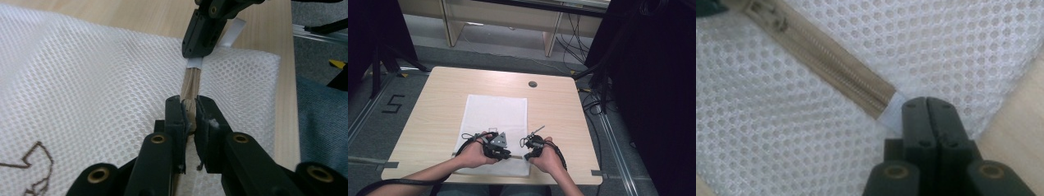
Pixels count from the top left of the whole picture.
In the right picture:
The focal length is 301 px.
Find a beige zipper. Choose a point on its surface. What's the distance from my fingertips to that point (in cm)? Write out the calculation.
Where the fingertips would meet: pixel (921, 126), depth ≈ 11.2 cm
Beige zipper: pixel (815, 54), depth ≈ 10.9 cm
Forward = object depth − fingertip depth = 10.9 − 11.2 = -0.3 cm
Right of the fingertips ≈ -3.9 cm
Down from the fingertips ≈ -2.6 cm
Total distance = √(forward² + right² + down²) = √((-0.3)² + (-3.9)² + (-2.6)²) = 4.7 cm
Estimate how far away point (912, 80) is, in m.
0.107
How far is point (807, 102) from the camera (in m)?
0.110
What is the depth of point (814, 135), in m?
0.111
